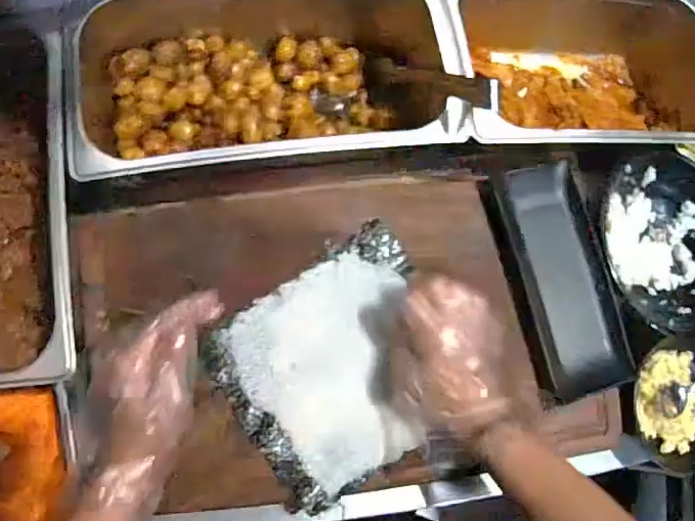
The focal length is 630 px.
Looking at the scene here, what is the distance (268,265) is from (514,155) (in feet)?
0.84

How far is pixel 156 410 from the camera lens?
1.297ft

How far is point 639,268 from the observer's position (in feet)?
2.08

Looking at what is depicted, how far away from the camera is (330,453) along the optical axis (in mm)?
533

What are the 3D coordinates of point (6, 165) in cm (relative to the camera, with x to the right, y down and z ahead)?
(-31.3, -9.7, 52.2)

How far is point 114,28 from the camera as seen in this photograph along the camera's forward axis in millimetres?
499

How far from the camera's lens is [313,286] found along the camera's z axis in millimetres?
563

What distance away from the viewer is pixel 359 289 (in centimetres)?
57.1

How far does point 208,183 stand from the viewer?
0.58 meters

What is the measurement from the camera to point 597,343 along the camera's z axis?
1.886 feet

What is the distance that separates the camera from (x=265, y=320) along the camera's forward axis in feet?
1.80

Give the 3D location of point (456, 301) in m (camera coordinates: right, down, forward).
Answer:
(0.090, 0.032, 0.508)

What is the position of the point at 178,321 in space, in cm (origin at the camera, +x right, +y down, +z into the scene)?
(-11.3, 4.0, 41.1)
